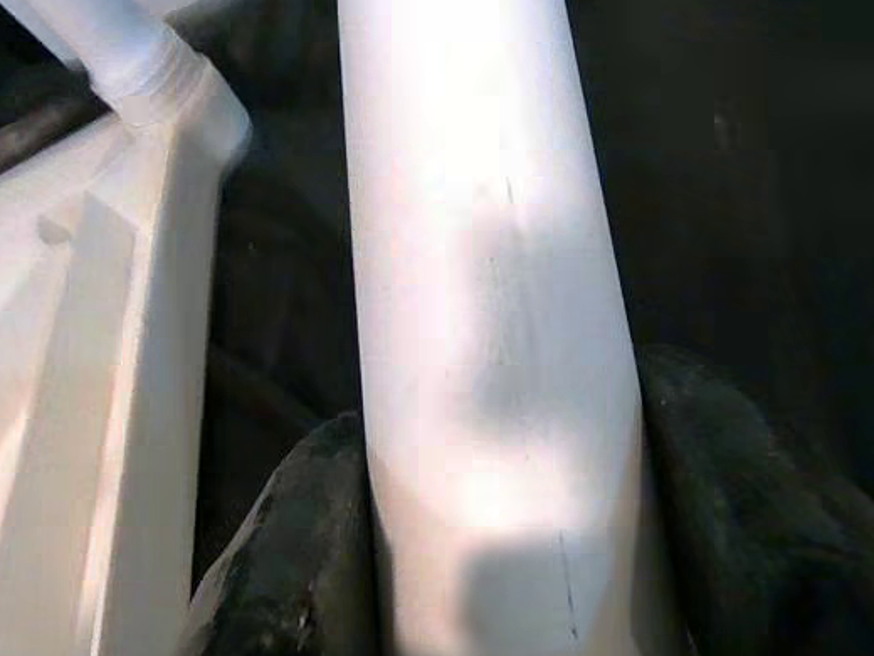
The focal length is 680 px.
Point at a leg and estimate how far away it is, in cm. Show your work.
Position in the image: (463, 187)
Opposite edges: (360, 350), (628, 325)
Size in the image = √((628 - 360)² + (350 - 325)²) = 269 px
Physical size ≈ 3.4 cm
Depth = focal length × physical size / size in the image = 680 × 3.4 / 269 = 8.6 cm
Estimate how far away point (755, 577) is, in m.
0.058
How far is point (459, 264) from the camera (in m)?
0.083
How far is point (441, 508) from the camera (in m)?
0.074
